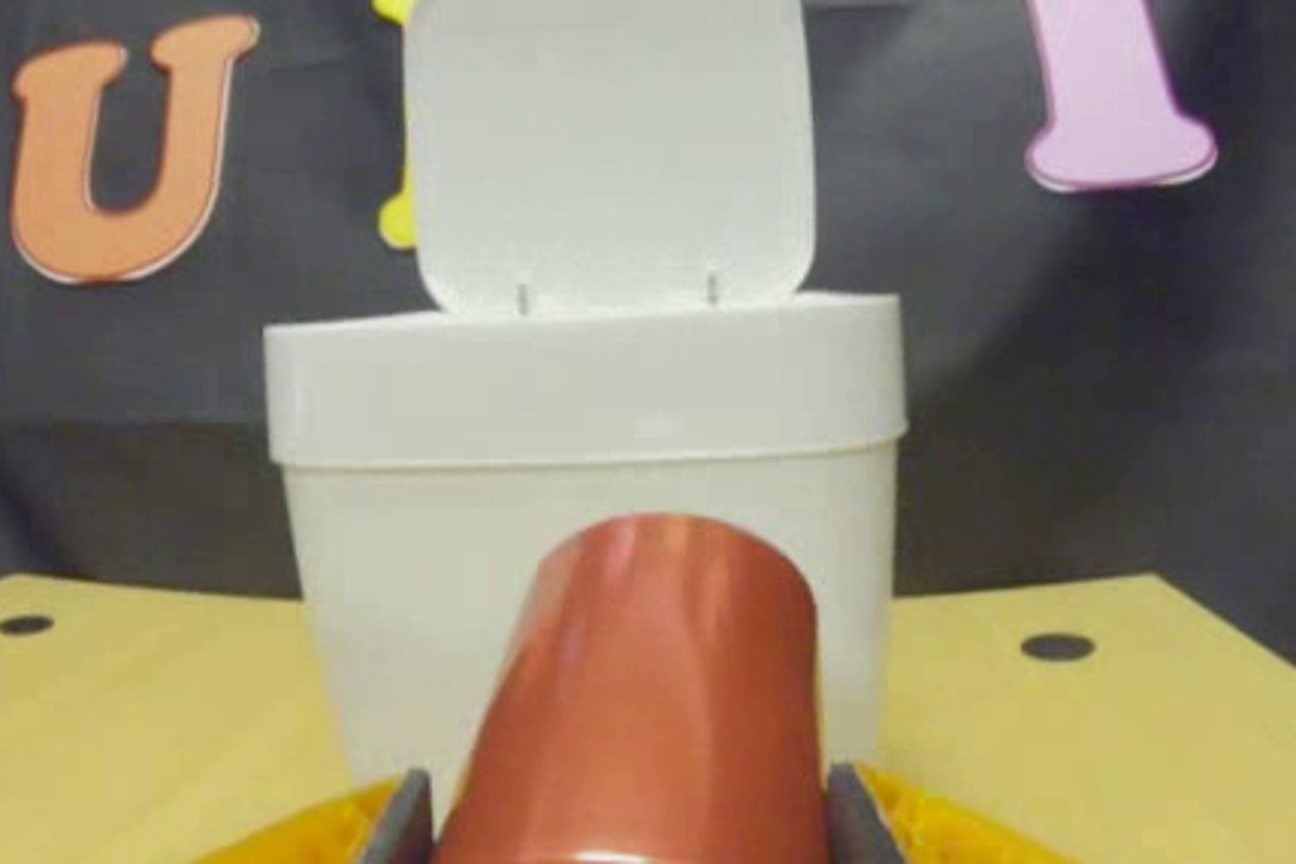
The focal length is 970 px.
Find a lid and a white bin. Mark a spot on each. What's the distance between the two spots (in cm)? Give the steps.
Lid: at (614, 182), depth ≈ 44.4 cm
White bin: at (614, 379), depth ≈ 25.7 cm
Offset in the image plane ≈ 10.2 cm
Depth offset = 44.4 - 25.7 = 18.7 cm
Total distance = √(offset in the image plane² + depth offset²) = √(10.2² + 18.7²) = 21.3 cm
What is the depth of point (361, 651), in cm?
27.9
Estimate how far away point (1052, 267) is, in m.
0.719
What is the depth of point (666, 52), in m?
0.432
